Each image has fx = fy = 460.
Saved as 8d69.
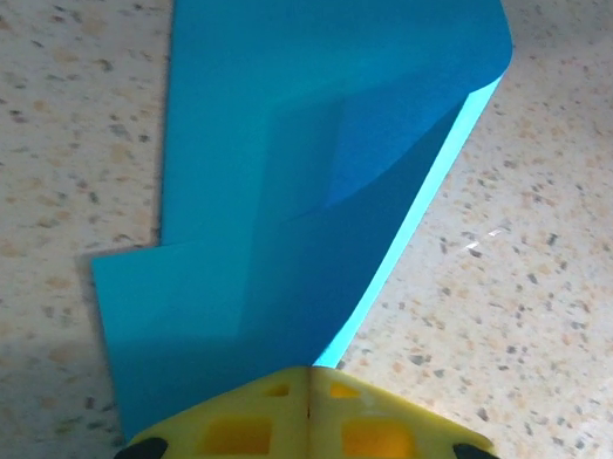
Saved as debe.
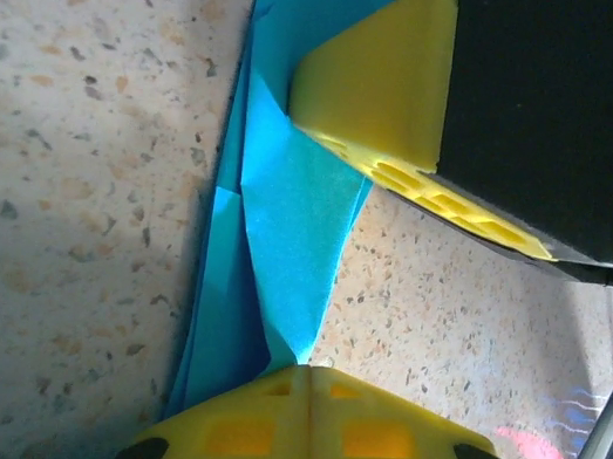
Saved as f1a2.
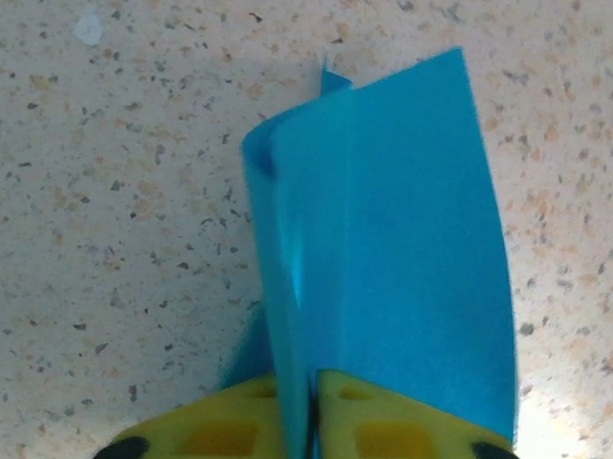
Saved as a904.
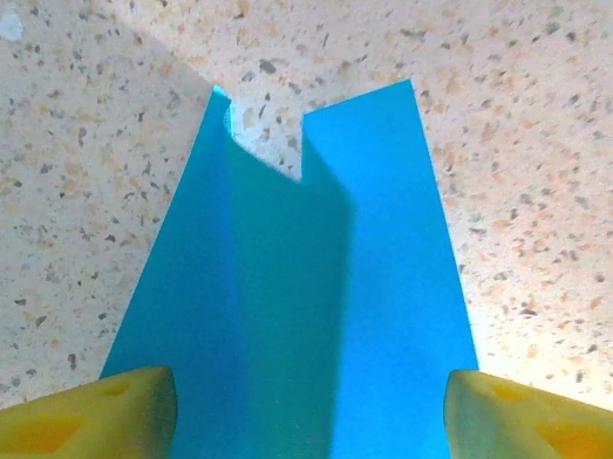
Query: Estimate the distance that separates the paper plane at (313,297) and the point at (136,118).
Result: About 0.069 meters
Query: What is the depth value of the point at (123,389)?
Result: About 0.080 meters
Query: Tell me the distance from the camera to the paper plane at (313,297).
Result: About 0.123 meters
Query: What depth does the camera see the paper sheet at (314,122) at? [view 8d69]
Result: About 0.123 meters
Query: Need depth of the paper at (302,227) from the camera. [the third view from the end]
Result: About 0.101 meters
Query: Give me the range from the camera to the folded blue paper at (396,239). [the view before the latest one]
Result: About 0.118 meters
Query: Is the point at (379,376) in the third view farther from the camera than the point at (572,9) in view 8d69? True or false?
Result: False
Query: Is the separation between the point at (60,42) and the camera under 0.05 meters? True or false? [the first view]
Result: False
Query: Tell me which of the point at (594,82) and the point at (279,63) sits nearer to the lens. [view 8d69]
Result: The point at (279,63)
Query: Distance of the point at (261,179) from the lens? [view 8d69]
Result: About 0.115 meters
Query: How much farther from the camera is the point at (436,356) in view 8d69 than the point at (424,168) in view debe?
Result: 0.048 meters
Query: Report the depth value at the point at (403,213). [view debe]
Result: About 0.140 meters
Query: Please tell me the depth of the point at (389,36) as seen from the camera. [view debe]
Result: About 0.083 meters
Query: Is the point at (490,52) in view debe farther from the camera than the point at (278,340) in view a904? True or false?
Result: False
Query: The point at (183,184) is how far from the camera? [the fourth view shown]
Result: About 0.124 meters
